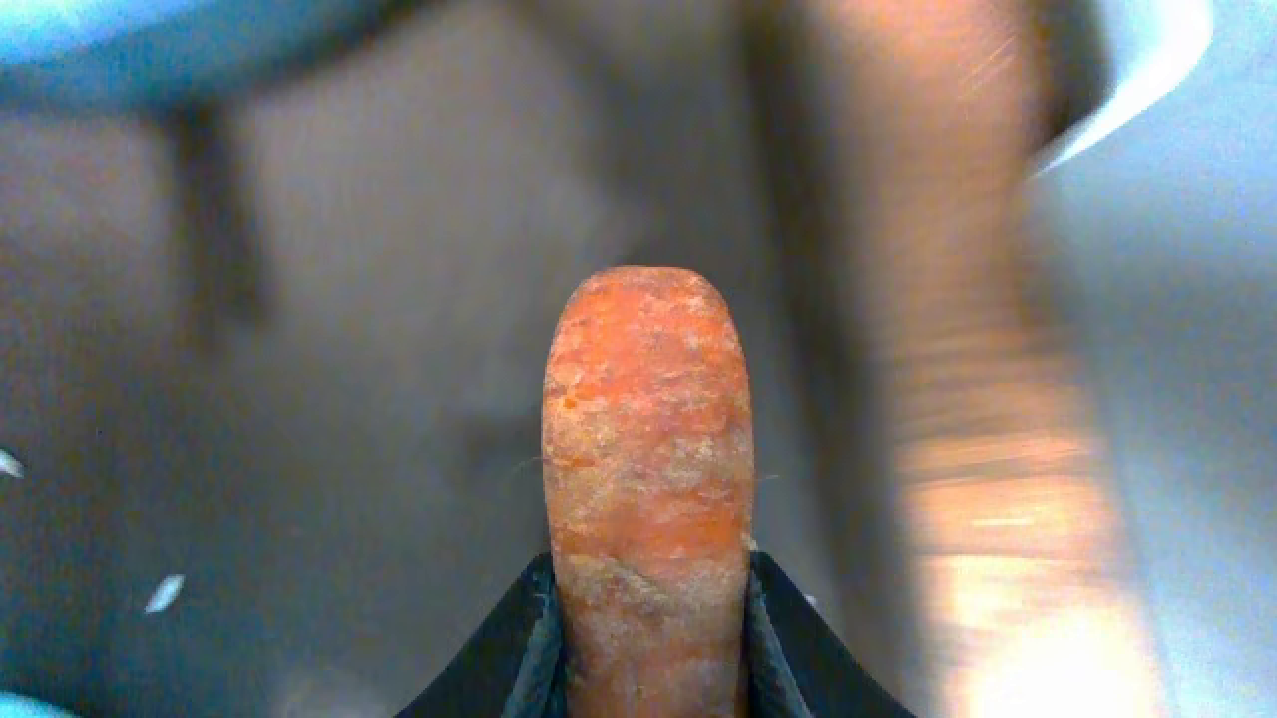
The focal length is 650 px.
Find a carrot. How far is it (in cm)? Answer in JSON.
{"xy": [645, 409], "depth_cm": 8.0}
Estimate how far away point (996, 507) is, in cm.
13.2
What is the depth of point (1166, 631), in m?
0.124
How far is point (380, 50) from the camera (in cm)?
13.2
